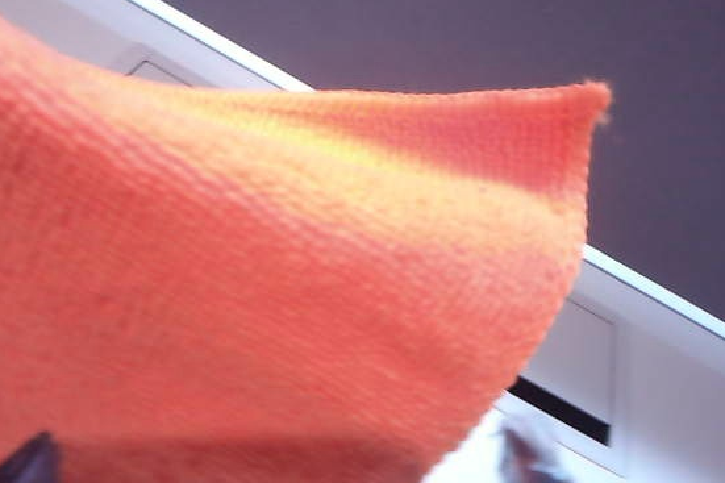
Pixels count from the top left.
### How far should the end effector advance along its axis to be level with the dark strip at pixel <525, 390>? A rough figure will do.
About 19 centimetres.

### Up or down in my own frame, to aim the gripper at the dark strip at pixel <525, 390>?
The gripper should go down.

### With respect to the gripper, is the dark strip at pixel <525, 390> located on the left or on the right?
Right, as far as I can tell.

